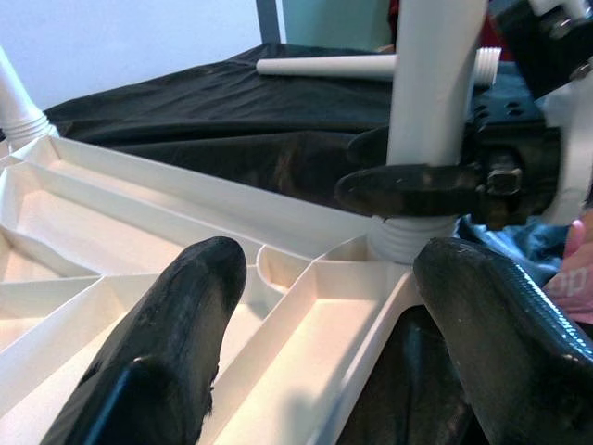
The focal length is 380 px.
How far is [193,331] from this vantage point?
66 millimetres

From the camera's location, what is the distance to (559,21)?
14.4 cm

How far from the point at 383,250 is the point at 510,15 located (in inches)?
4.86

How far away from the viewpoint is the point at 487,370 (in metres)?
0.072

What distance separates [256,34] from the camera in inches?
36.44

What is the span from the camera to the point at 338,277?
0.206m

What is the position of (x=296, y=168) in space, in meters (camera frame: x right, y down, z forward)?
(-0.004, -0.050, 0.348)

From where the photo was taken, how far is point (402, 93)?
175mm

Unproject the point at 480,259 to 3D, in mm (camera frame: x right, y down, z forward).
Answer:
(36, 7, 75)

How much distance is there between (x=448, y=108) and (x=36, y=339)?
22.3cm

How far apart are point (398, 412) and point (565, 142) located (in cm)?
13.9

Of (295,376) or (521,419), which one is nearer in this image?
(521,419)

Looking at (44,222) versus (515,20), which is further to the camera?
(44,222)

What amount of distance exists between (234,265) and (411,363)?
0.135 metres

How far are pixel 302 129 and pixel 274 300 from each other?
11.01 inches

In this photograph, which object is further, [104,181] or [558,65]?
[104,181]

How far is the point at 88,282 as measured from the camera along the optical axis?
21.5cm

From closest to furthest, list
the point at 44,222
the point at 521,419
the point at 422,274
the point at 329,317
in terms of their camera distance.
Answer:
the point at 521,419, the point at 422,274, the point at 329,317, the point at 44,222

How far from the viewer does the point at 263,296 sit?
208 millimetres

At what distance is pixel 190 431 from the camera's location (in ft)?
0.218

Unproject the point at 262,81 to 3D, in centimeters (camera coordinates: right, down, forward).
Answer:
(-6.1, -22.9, 60.9)

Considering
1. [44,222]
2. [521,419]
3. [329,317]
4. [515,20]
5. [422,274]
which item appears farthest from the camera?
[44,222]
